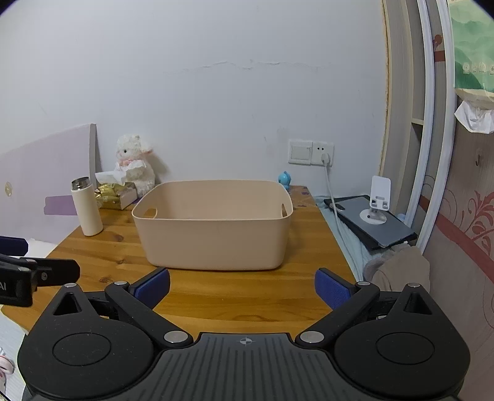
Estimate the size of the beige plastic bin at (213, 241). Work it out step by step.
Physical span ≈ 26.8 cm
Edges: (135, 225), (289, 225)
Span in pixels = 289 - 135 = 154 px
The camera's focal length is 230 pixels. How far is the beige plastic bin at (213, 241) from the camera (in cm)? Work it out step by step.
Depth = focal length · physical span / span in pixels = 230 · 26.8 / 154 = 40.0 cm
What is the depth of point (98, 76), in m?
0.663
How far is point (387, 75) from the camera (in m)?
0.648
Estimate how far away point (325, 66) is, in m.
0.662
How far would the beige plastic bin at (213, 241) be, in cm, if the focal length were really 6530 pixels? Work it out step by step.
Depth = focal length · physical span / span in pixels = 6530 · 26.8 / 154 = 1136.4 cm
